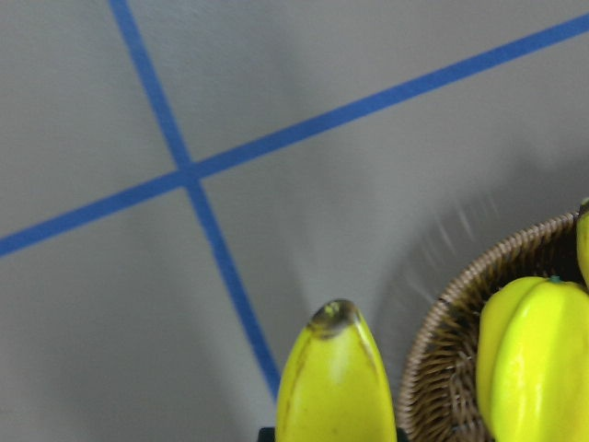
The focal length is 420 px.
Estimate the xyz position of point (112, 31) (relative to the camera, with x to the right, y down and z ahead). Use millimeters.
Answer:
(-105, -108, 244)

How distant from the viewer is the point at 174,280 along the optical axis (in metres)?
0.254

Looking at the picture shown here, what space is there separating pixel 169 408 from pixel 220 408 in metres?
0.031

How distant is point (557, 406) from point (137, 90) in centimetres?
27.3

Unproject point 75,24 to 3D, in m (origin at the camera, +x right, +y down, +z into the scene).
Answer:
(-0.126, -0.112, 0.242)

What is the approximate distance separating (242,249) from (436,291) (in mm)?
122

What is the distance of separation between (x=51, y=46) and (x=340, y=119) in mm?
172

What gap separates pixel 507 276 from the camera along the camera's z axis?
0.235 m

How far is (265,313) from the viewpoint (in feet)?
0.846

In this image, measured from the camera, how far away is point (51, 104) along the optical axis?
0.244 meters

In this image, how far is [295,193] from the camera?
0.255 metres

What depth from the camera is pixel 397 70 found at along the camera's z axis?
253mm

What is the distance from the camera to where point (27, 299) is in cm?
25.0

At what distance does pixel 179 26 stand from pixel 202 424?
0.781 ft

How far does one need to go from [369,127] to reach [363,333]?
0.159 m

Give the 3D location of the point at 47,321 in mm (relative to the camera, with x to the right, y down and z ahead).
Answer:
(-147, 61, 251)

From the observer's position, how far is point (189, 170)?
0.822 feet

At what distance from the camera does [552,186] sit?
0.860 ft
